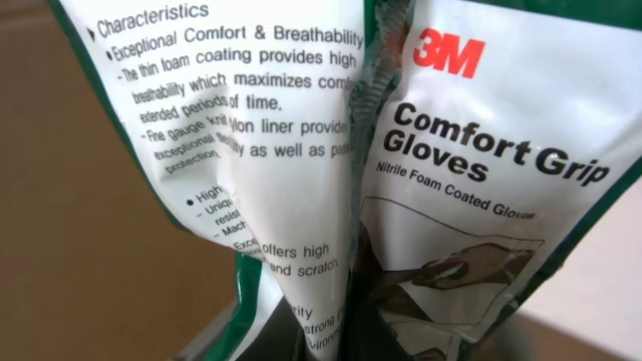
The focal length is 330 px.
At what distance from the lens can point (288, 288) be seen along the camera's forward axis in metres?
0.07

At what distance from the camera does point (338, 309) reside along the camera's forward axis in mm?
71

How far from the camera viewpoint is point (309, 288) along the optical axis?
66mm

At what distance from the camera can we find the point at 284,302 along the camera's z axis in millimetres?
78

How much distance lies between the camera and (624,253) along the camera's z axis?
437 mm

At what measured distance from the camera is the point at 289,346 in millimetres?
59
